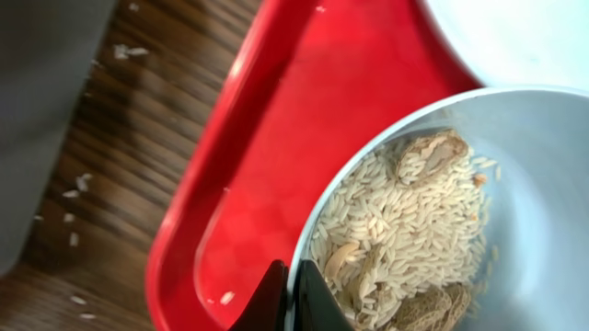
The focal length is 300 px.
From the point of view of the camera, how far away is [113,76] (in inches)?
4.74

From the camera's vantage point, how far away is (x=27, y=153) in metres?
0.11

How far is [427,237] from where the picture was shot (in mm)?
121

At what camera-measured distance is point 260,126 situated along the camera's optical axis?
0.12 m

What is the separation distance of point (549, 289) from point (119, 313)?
0.605 ft

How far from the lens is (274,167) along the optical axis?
12.4 centimetres

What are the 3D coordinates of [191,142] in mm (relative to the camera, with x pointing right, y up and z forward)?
(-42, 9, 124)

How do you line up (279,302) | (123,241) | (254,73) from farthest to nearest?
(123,241), (254,73), (279,302)

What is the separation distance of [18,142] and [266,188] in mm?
90

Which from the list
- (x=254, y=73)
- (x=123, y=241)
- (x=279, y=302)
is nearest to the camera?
(x=279, y=302)

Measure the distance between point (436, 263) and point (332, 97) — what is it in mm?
80

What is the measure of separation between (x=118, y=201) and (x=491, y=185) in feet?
0.52

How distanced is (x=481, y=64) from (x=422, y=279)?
87 millimetres

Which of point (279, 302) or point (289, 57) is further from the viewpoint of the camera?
point (289, 57)

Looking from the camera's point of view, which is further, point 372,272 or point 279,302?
point 372,272

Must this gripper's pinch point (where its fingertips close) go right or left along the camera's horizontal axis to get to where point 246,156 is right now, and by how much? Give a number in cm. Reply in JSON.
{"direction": "left", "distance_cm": 1.8}

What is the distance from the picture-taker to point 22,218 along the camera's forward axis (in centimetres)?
12.1

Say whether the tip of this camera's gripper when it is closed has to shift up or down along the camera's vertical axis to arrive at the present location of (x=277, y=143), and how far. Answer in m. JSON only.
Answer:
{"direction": "up", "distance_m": 0.043}

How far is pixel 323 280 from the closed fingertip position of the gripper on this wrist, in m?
0.02

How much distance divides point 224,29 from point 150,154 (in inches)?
2.35

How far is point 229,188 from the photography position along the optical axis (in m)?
0.12

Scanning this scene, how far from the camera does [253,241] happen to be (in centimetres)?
12.9

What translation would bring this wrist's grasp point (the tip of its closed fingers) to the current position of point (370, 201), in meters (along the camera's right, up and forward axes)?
(0.030, 0.021, 0.020)

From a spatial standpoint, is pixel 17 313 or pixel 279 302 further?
pixel 17 313

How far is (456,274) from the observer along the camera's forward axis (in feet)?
0.41

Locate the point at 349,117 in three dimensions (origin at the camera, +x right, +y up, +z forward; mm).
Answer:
(23, 19, 120)

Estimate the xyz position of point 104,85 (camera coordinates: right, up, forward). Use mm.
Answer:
(-77, 32, 121)
